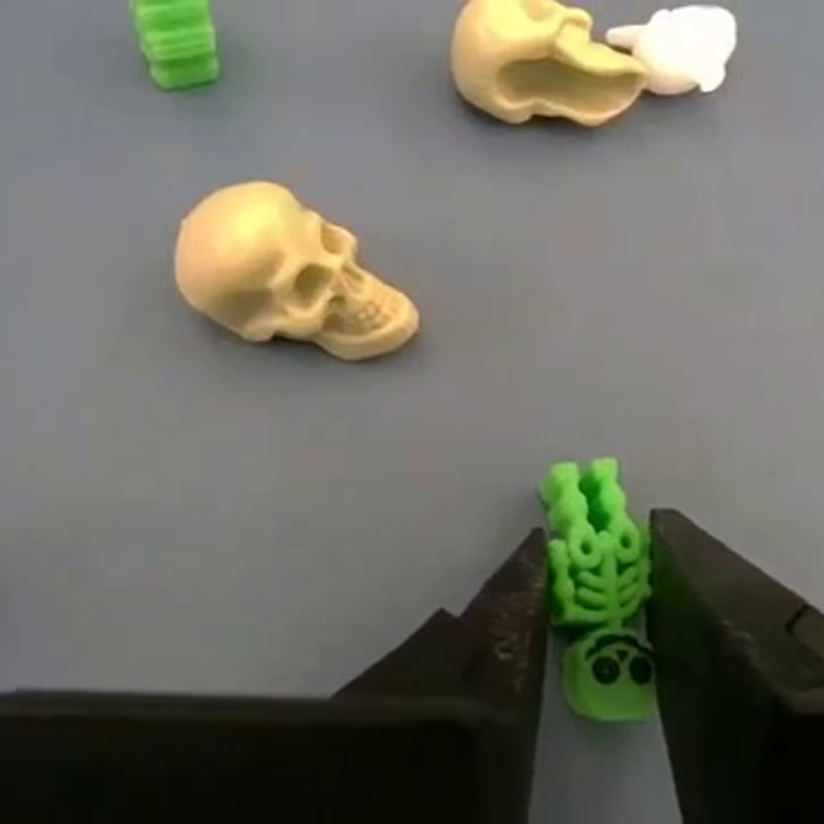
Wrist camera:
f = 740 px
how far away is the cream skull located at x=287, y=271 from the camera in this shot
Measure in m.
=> 0.100 metres
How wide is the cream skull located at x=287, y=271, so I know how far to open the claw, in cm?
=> 2.1 centimetres
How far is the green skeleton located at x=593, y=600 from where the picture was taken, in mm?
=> 96 millimetres
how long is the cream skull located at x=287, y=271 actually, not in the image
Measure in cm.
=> 3.4 centimetres
